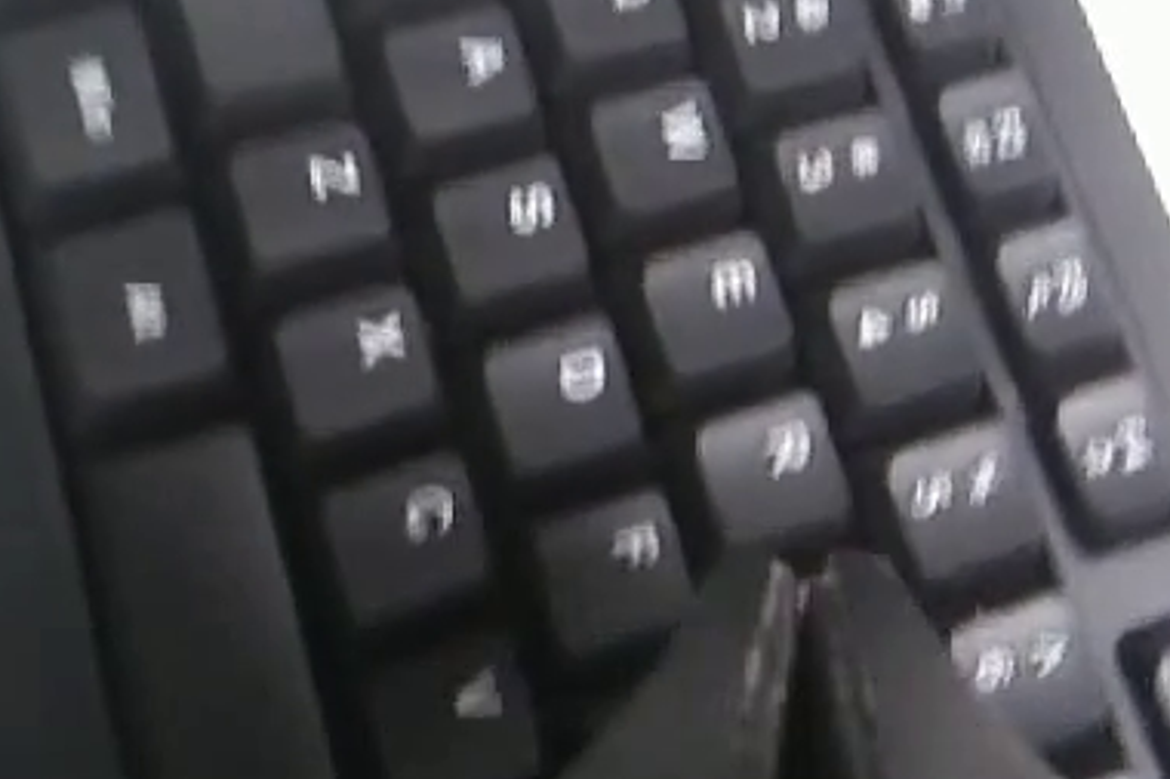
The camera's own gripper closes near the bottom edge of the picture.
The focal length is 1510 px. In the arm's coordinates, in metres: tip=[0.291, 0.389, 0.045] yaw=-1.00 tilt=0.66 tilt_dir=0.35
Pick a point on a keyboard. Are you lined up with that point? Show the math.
Keyboard: pixel (447, 183)
Where the gripper would land if it went straight down: (725, 746)
Error right in the picture ≈ -0.032 m
Error up in the picture ≈ 0.060 m
Picture right, in the arm's axes = (cos(yaw), sin(yaw)) = (cos(-1.00), sin(-1.00)) = (0.540, -0.841)
Picture up, in the arm's axes = (-sin(yaw), cos(yaw)) = (0.841, 0.540)
Move = error right * picture right + error up * picture up = -0.032 * (0.540, -0.841) + 0.060 * (0.841, 0.540) = (0.033, 0.059) m
Target = tip + move = (0.291, 0.389) + (0.033, 0.059) = (0.324, 0.448) m
Length of the move = sqrt(0.033^2 + 0.059^2) = 0.068 m
Lined up (within 0.02 m)? 0.068 >= 0.02, so no
